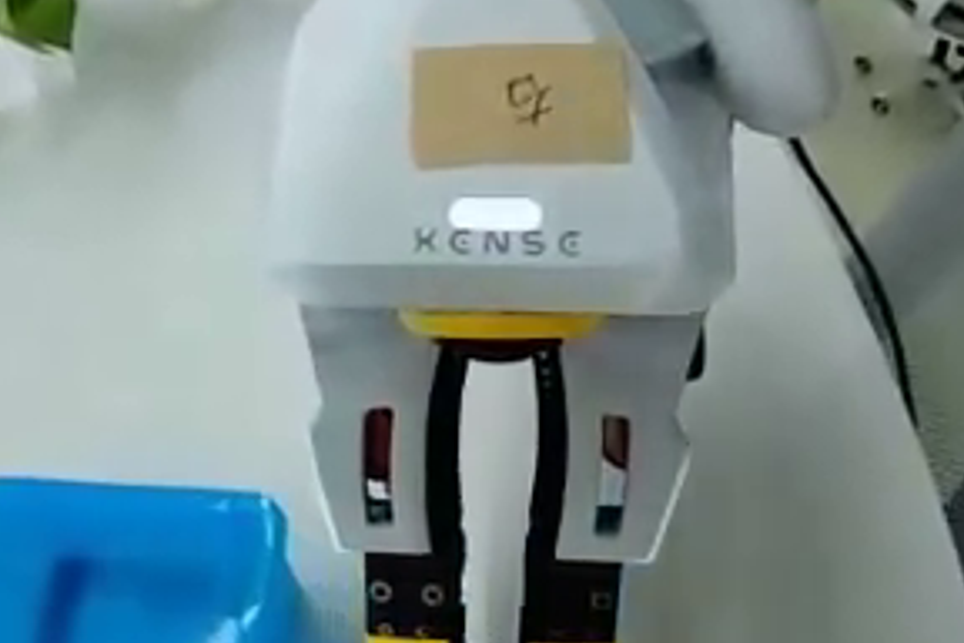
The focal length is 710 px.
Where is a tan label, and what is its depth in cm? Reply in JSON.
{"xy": [517, 102], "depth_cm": 7.7}
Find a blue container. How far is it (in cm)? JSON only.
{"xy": [92, 597], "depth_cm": 22.4}
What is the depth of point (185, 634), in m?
0.22
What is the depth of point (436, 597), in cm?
15.3
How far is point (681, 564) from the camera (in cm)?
23.7
